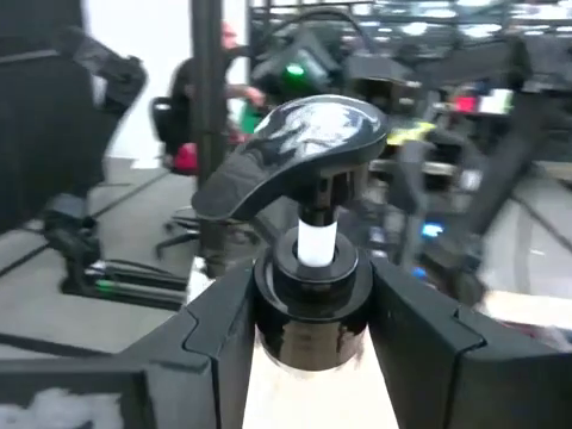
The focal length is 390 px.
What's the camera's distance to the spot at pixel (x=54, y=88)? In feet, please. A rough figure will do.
9

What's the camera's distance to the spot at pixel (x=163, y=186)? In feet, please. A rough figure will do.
11

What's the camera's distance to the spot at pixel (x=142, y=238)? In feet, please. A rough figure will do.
8

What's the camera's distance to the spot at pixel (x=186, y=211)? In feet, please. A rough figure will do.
9

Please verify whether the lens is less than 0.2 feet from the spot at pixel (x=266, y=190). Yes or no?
No

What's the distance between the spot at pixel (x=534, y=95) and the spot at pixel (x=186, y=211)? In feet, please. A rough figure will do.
9

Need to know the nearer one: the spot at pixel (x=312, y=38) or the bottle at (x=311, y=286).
bottle at (x=311, y=286)

